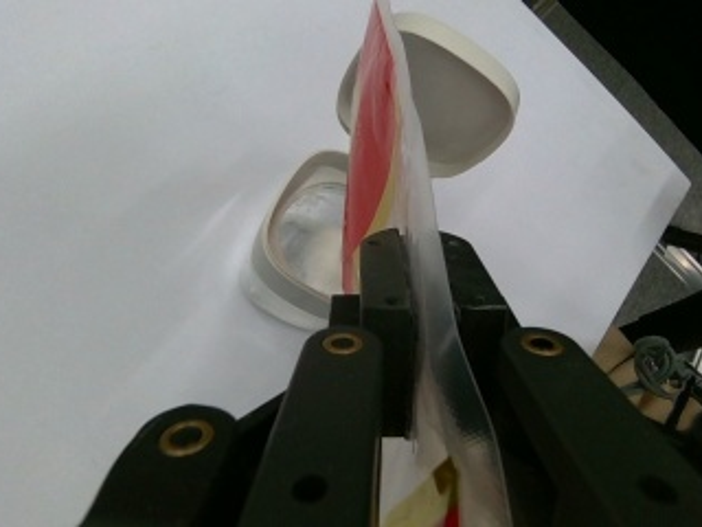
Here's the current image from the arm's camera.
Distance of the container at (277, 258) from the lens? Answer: 21.8 centimetres
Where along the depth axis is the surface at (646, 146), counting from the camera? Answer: 43.8 centimetres
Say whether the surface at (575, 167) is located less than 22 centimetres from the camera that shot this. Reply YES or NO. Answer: NO
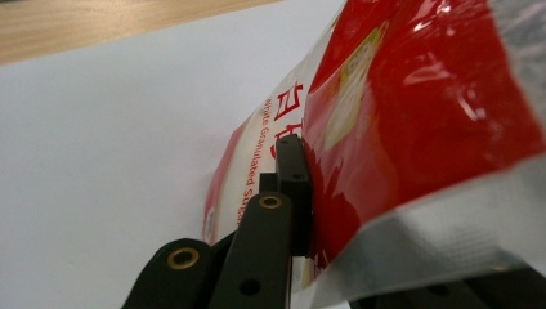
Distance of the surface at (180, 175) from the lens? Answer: 21.3 centimetres
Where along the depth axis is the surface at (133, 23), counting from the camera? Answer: 26.6 centimetres
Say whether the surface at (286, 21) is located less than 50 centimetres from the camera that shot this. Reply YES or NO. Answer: YES
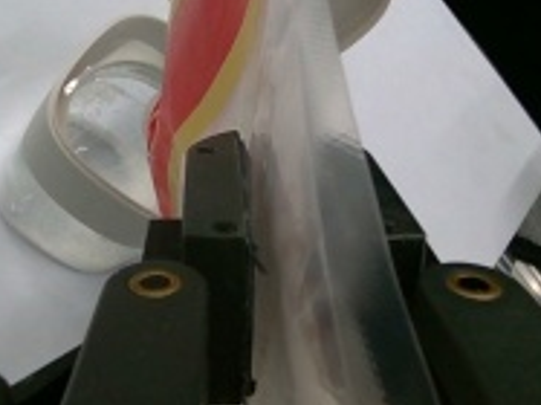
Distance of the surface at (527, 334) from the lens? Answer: 6.8 centimetres
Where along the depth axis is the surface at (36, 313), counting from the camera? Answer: 28.1 centimetres
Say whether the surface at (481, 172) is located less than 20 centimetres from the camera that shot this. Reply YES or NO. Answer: NO
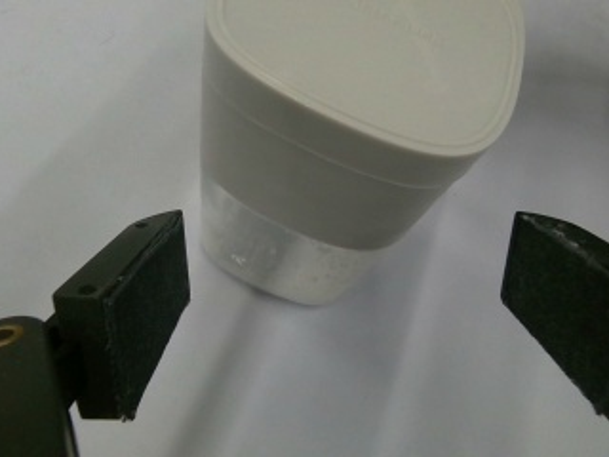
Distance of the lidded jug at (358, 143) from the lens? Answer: 8.8 centimetres
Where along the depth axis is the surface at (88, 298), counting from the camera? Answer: 6.7 centimetres
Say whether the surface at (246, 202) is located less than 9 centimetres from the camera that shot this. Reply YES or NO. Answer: NO
